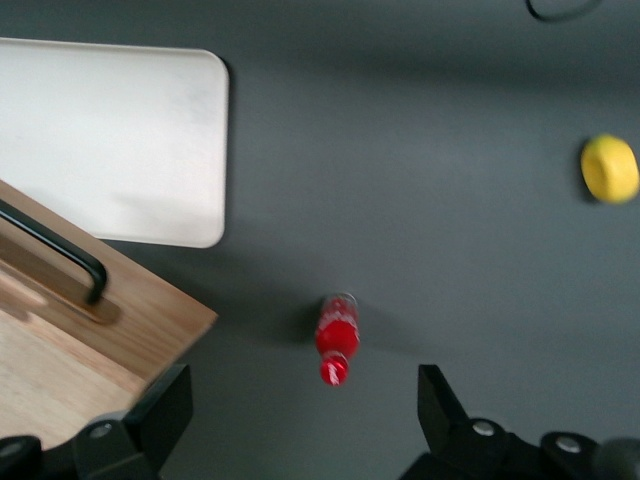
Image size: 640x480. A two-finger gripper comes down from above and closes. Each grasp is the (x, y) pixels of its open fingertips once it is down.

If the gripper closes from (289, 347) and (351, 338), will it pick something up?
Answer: No

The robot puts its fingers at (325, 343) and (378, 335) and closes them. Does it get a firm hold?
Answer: No

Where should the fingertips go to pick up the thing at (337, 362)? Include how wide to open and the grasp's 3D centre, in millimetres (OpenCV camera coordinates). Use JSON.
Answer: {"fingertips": [[311, 358], [357, 361]], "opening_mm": 50, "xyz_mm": [11, 130, 419]}

